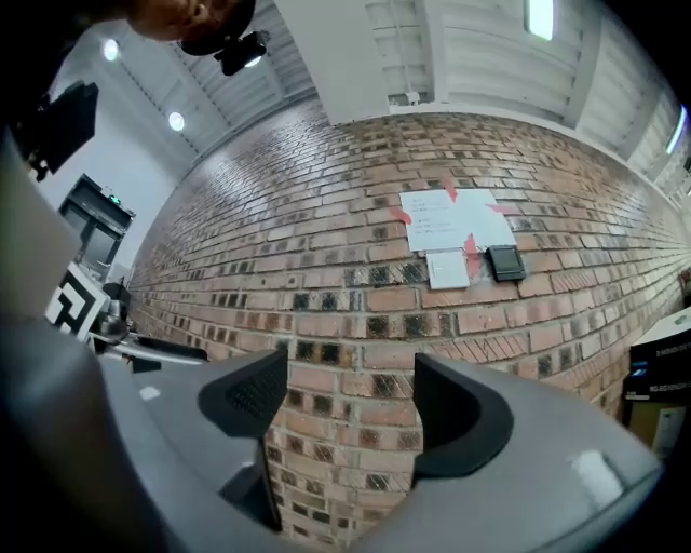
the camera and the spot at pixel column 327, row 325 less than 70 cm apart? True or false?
True.
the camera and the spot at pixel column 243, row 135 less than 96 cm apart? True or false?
False.
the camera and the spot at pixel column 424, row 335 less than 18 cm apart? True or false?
False.
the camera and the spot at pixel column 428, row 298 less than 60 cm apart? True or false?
True.
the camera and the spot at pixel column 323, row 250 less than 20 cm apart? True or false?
False.
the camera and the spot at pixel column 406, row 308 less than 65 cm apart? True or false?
True.
